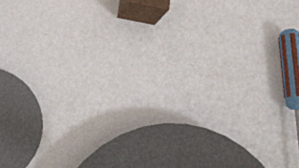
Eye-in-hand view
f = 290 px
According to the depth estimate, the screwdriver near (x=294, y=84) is 26 centimetres from the camera.
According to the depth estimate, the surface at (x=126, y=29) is 24 centimetres from the camera.
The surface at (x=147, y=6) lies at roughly 21 centimetres from the camera.
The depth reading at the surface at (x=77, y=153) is 21 centimetres.
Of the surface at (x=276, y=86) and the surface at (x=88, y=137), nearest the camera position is the surface at (x=88, y=137).
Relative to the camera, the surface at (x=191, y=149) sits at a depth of 23 centimetres.
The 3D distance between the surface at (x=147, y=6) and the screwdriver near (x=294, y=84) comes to 14 centimetres.
